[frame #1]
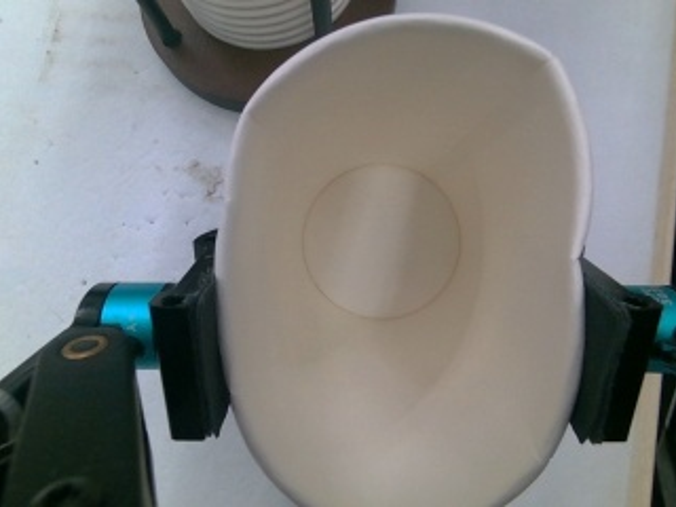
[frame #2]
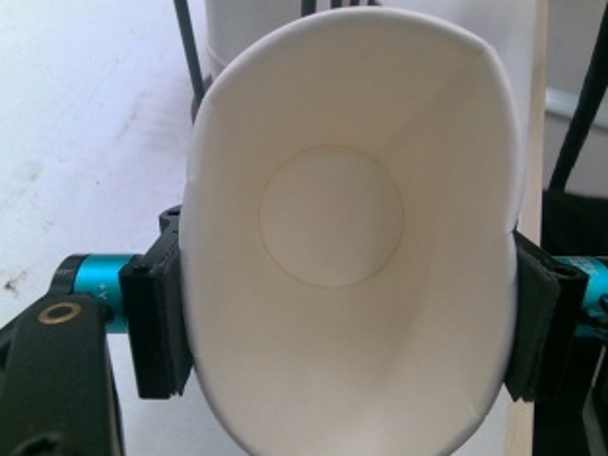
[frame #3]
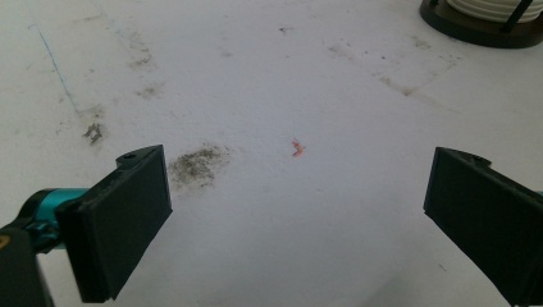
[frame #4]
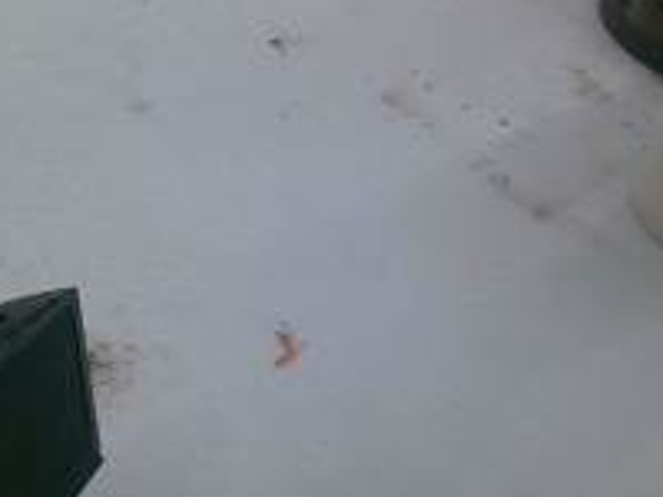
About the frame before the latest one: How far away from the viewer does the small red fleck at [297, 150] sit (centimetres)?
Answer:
15.3
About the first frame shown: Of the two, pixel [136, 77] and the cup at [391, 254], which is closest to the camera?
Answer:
cup at [391, 254]
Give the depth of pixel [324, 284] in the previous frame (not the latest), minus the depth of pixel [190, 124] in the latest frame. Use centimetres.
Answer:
-13.1
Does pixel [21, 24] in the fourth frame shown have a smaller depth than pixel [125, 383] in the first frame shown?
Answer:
No.
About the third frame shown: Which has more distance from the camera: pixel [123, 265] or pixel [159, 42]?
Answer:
pixel [159, 42]
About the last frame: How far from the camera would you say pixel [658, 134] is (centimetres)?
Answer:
20.6
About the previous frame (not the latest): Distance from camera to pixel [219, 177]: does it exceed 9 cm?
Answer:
Yes.
